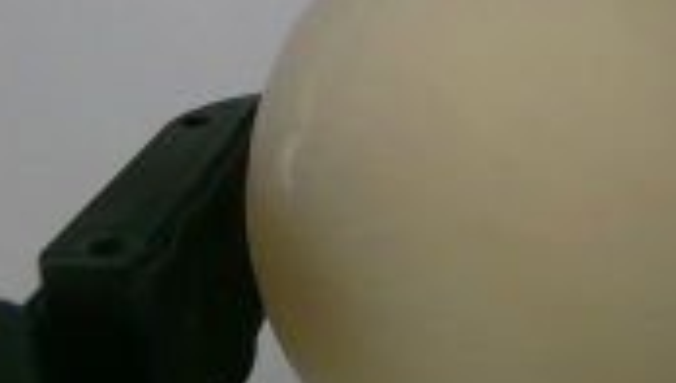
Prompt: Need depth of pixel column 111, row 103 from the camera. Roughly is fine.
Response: I'd say 8 inches.

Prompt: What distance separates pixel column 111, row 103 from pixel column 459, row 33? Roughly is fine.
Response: Best guess: 6 inches.

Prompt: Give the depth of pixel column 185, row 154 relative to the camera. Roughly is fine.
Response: Pixel column 185, row 154 sits about 3 inches away.

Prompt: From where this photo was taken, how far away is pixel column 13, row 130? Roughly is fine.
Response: Depth: 8 inches.

